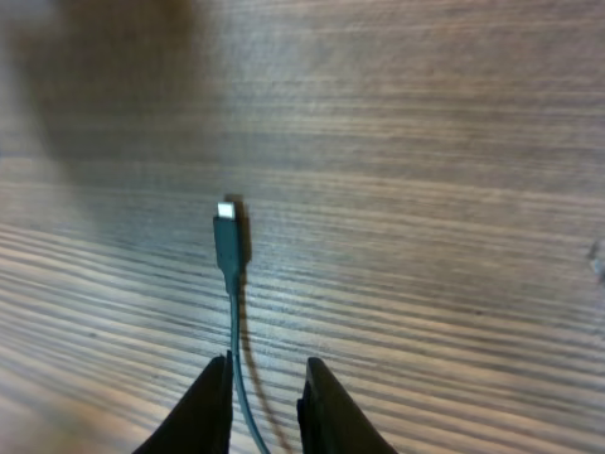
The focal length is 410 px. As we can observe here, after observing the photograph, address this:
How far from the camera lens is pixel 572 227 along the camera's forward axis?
0.440 feet

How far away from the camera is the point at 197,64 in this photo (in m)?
0.150

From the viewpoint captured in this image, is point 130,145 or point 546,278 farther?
point 130,145

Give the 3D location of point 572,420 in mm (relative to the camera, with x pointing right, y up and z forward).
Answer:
(97, -70, 155)

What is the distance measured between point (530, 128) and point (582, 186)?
0.024 m

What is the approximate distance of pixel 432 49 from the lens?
12.8 centimetres

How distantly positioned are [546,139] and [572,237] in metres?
0.033

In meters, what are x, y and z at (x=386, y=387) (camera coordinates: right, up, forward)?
(0.035, -0.067, 0.174)

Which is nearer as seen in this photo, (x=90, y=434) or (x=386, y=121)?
(x=386, y=121)

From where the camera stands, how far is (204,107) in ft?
0.510

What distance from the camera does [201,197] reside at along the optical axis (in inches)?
6.67

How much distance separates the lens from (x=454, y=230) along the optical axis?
5.69 inches

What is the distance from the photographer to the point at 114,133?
0.562ft

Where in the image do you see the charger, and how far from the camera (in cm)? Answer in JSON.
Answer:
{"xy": [231, 246], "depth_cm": 16.8}

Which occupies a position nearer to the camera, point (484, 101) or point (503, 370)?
point (484, 101)

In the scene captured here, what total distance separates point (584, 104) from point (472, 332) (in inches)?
3.25

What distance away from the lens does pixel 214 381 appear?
0.250 feet
